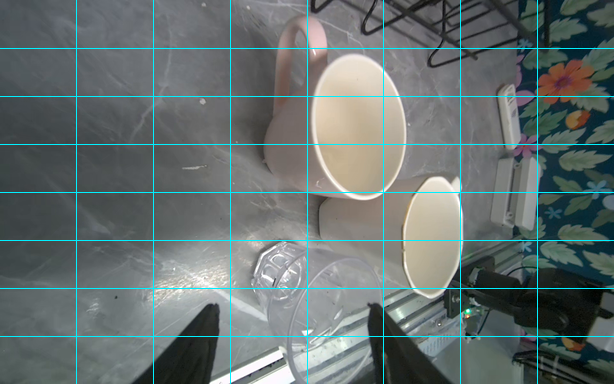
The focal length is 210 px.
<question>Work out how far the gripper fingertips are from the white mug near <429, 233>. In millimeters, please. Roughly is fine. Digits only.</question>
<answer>159</answer>
